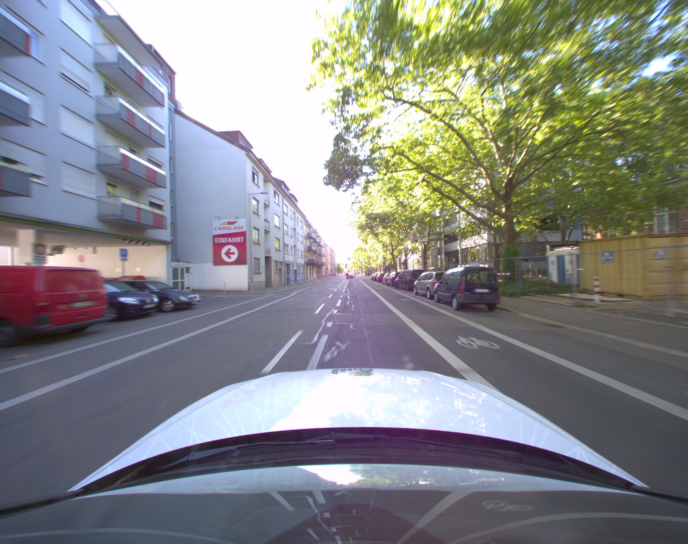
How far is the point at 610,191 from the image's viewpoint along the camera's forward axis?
14198 mm

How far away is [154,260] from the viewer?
64.8 ft

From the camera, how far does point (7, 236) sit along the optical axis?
46.3ft

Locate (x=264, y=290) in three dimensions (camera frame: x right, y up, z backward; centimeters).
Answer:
(-756, -178, -2300)

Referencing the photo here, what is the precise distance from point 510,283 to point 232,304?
15825mm

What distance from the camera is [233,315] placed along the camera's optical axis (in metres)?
9.88

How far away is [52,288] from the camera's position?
641 centimetres

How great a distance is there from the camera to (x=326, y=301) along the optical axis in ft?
43.8

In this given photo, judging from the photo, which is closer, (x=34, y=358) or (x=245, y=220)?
(x=34, y=358)

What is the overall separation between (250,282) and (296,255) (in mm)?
20403

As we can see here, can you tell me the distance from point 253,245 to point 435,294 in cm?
1766

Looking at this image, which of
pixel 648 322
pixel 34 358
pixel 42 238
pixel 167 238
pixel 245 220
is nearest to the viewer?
pixel 34 358

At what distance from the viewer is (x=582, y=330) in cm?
665

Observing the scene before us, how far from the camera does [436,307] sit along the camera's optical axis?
10.9 metres

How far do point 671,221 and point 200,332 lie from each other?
31.3 m

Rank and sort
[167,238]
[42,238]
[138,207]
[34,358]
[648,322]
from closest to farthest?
[34,358] < [648,322] < [42,238] < [138,207] < [167,238]

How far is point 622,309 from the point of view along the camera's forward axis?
855cm

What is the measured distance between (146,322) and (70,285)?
8.41 feet

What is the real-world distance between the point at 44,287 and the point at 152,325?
107 inches

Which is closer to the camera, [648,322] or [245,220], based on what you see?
[648,322]

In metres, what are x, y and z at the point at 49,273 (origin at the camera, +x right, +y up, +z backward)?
(-7.47, -0.08, -6.42)

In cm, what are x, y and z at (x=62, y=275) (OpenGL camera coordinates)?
(-741, -12, -666)

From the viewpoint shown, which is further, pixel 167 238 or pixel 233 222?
pixel 233 222
